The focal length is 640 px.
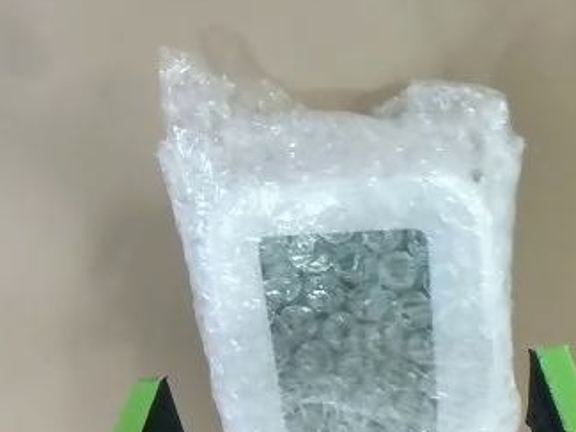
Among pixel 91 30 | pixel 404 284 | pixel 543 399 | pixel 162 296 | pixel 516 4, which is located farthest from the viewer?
pixel 162 296

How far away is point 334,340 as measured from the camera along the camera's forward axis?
156mm

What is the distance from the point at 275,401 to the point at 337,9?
0.11 metres

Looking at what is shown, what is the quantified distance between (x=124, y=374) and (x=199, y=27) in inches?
5.17

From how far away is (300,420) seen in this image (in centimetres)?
16.5

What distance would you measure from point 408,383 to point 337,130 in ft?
0.21

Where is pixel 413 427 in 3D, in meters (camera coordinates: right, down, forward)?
(0.032, 0.055, 0.159)

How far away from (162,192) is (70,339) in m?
0.07

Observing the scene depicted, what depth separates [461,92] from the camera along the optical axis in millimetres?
164

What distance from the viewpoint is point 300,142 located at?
15.4 cm

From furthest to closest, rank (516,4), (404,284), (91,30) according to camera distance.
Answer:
1. (91,30)
2. (516,4)
3. (404,284)

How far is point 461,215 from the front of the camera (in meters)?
0.14

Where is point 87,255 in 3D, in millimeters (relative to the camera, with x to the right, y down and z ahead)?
(-73, 15, 226)

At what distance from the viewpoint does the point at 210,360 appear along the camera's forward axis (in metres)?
0.17

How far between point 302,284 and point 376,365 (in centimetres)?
2.8

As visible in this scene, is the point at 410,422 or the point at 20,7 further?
the point at 20,7

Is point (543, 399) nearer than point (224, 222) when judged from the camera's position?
Yes

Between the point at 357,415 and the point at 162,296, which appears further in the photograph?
the point at 162,296

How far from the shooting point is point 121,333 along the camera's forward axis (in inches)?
9.15

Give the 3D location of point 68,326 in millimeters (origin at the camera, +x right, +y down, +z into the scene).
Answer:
(-85, 43, 236)

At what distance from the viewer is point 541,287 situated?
19.8 centimetres

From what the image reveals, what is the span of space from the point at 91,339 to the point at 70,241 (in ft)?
0.13

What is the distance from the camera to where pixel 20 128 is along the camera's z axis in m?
0.22
